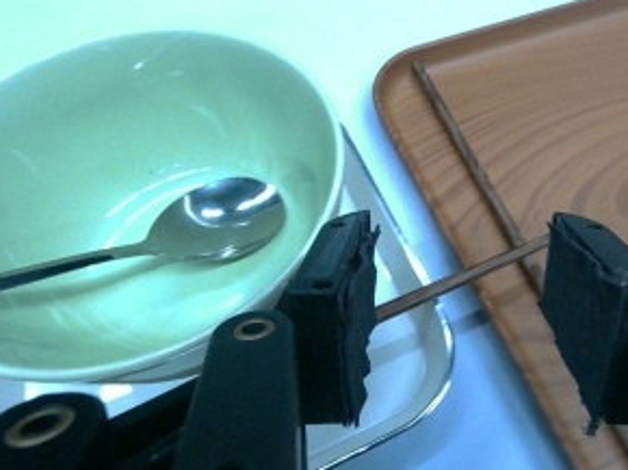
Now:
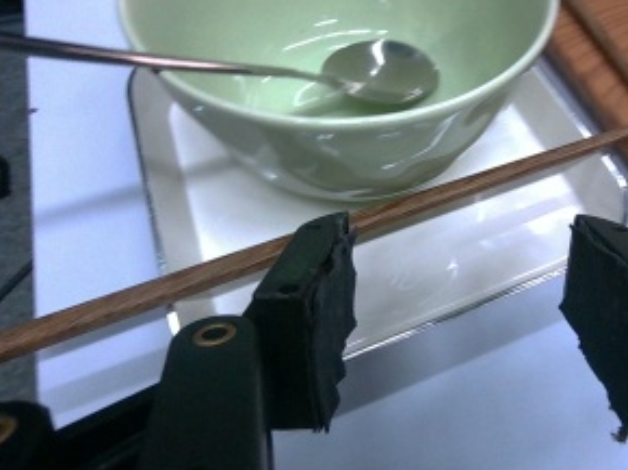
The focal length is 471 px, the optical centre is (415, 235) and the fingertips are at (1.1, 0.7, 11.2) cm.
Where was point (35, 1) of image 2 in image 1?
out of view
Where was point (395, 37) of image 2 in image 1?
[243, 172]
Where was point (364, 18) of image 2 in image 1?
[214, 153]
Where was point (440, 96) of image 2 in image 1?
[282, 242]
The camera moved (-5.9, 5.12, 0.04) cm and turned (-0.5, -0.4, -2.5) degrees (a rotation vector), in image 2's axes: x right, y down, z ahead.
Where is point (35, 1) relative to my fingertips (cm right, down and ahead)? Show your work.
In image 1: out of view, so can't triangulate
Estimated depth: about 21.7 cm
Right of the camera: about -17.7 cm
Down from the camera: about -10.9 cm
Offset = (right, down, depth) - fingertips = (-17.7, -10.9, 21.7) - (1.1, 0.7, 11.2) = (-18.8, -11.6, 10.5) cm
Would the fingertips close on that exact spot? no
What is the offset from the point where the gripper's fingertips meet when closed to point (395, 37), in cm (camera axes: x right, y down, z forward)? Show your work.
In image 1: (243, 172)
Lens distortion: small
Without the rotation = (243, 172) rotated by (0.5, 0.4, 2.5) degrees = (249, 161)
Parallax in x = 249 - 395 = -146 px
Pixels from centre = 249 - 415 = -166 px
Depth = (focal length * move right - pixels from centre * move ahead) / parallax = (471 * (-5.9) - (-166) * 0.04) / (-146) = (-2778.9 - (-6.64)) / (-146) = -2772.26 / (-146) = 19.0 cm
Right of the camera = (x - centre x) * depth / focal length = (395 - 415) * 19.0 / 471 = -0.8 cm
Down from the camera = (y - centre y) * depth / focal length = (37 - 235) * 19.0 / 471 = -8.0 cm
Offset = (right, down, depth) - fingertips = (-0.8, -8.0, 19.0) - (1.1, 0.7, 11.2) = (-1.9, -8.7, 7.8) cm
Would the fingertips close on that exact spot? no
